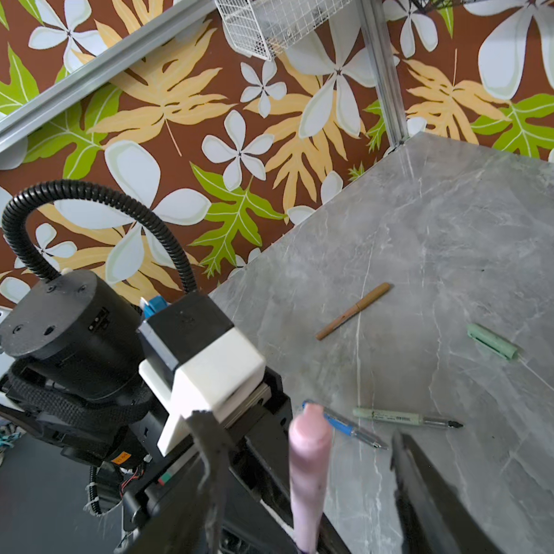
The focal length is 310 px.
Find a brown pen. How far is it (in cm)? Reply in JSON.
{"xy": [383, 287], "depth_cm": 48.8}
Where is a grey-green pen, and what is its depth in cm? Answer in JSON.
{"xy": [389, 416], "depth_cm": 36.7}
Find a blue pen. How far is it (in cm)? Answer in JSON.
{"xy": [340, 422], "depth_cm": 38.9}
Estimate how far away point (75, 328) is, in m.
0.169
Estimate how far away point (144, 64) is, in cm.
52.0
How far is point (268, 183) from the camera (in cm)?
71.6
